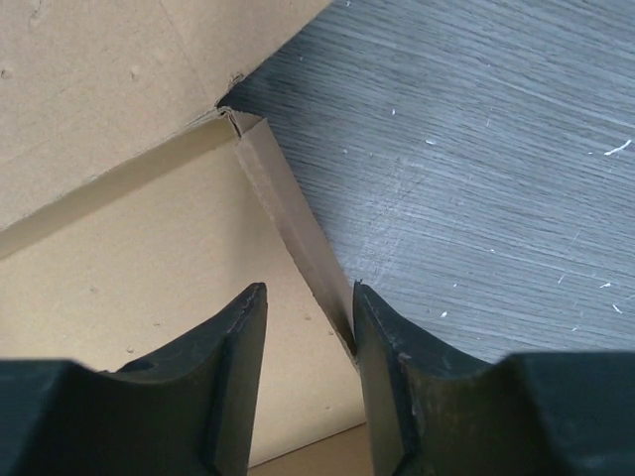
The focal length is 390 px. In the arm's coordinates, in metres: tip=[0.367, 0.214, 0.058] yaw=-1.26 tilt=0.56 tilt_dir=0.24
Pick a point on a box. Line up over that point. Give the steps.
Box: pixel (151, 200)
Where the gripper would land: (304, 252)
Gap right in the picture ≈ -0.069 m
Gap up in the picture ≈ 0.027 m
Picture right, in the arm's axes = (cos(yaw), sin(yaw)) = (cos(-1.26), sin(-1.26)) = (0.306, -0.952)
Picture up, in the arm's axes = (-sin(yaw), cos(yaw)) = (0.952, 0.306)
Move = gap right × picture right + gap up × picture up = -0.069 × (0.306, -0.952) + 0.027 × (0.952, 0.306) = (0.005, 0.074) m
Goal = tip + move = (0.367, 0.214) + (0.005, 0.074) = (0.372, 0.288) m
Length of the move = √(0.005² + 0.074²) = 0.074 m
Lined up before moving (within 0.02 m)? 0.074 ≥ 0.02, so no
